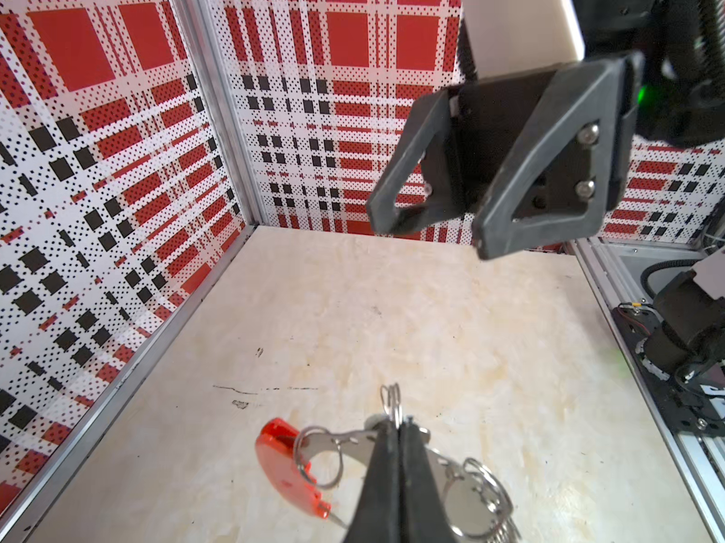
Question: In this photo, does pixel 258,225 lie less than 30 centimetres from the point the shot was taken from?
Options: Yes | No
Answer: No

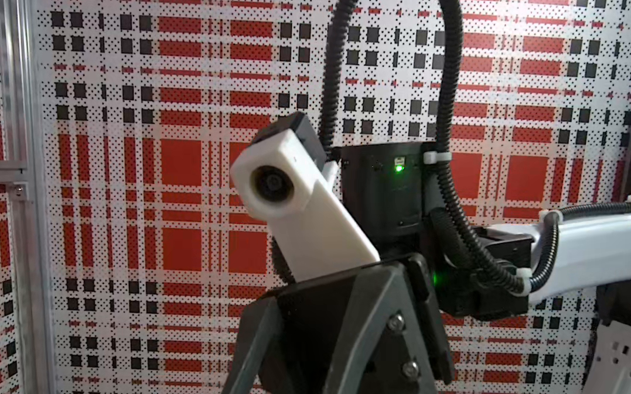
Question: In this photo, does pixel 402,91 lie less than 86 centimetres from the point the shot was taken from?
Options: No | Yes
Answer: Yes

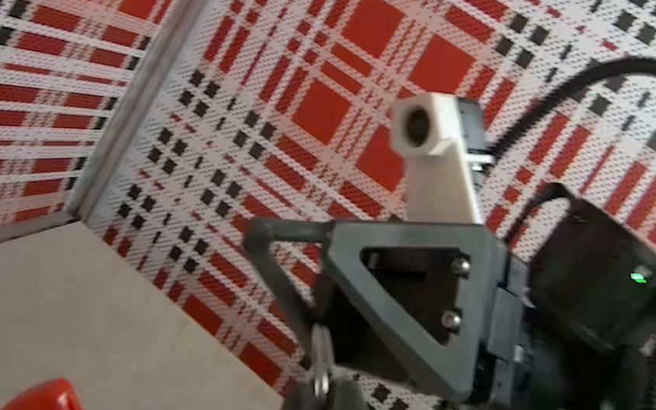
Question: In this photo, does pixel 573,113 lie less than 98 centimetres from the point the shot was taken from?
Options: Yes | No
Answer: Yes

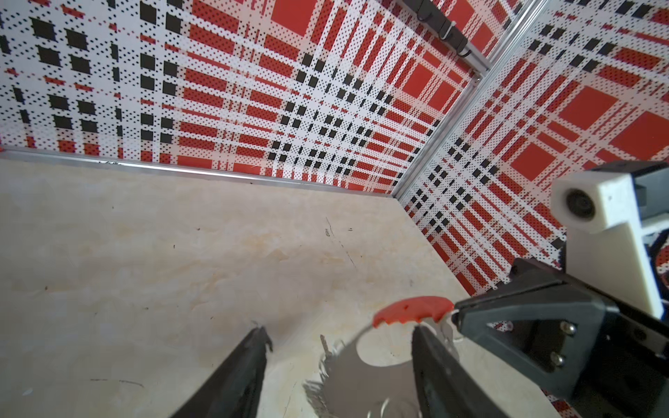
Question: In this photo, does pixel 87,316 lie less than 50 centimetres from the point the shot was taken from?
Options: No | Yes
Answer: Yes

